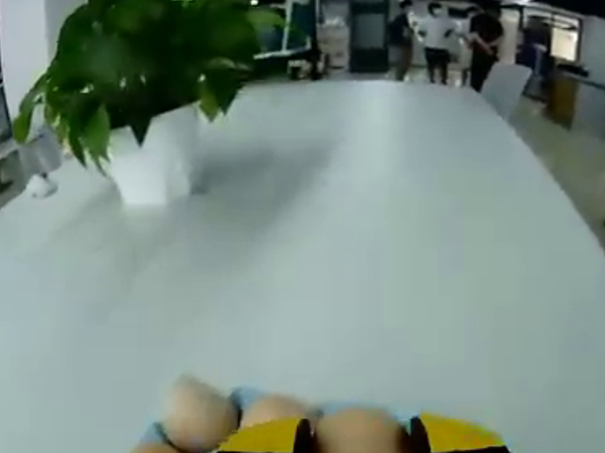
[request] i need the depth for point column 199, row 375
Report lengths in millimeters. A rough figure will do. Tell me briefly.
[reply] I'd say 220 millimetres.
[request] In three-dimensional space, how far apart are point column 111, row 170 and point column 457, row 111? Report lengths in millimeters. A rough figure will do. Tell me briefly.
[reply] Around 836 millimetres.
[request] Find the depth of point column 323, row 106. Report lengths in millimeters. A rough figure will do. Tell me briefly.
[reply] Depth: 940 millimetres.
